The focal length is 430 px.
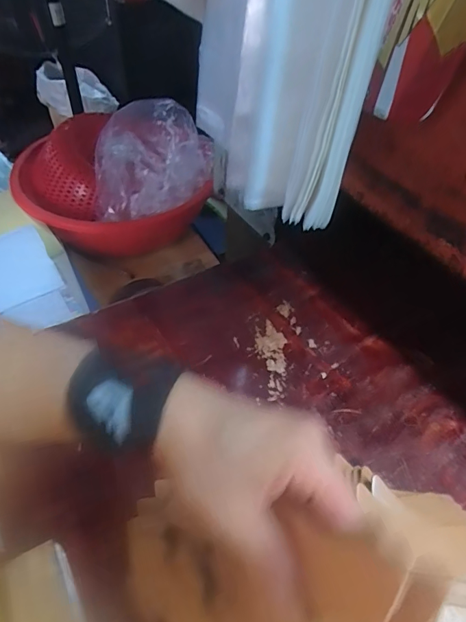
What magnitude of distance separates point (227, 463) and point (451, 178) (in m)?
0.335

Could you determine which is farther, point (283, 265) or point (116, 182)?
point (116, 182)

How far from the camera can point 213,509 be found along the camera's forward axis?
0.626 feet

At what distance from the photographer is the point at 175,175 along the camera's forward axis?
2.630 ft

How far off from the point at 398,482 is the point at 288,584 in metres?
0.213

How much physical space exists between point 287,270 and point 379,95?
23.5 centimetres

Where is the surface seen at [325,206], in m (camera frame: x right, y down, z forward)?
(0.084, -0.096, 0.391)

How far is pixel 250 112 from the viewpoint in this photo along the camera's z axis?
0.385m

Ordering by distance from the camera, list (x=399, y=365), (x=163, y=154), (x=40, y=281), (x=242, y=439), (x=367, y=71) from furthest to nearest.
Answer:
(x=163, y=154)
(x=40, y=281)
(x=399, y=365)
(x=367, y=71)
(x=242, y=439)

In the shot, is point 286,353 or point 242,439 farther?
point 286,353

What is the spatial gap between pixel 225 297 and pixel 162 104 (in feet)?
1.551

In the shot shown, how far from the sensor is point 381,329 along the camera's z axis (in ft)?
1.593

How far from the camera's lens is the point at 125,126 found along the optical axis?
0.821 meters

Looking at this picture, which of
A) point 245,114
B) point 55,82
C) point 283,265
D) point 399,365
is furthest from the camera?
point 55,82

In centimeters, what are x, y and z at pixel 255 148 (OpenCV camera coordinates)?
(2.1, -14.9, 39.3)

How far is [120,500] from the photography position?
34.0 cm

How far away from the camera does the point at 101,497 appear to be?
1.122 ft

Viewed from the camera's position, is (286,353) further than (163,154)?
No

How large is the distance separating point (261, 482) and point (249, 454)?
0.043 ft

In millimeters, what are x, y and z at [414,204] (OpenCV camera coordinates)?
(179, -105, 422)

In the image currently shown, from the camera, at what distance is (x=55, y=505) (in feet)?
1.119

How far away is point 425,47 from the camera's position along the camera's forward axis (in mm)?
307

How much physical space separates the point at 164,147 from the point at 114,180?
123 millimetres
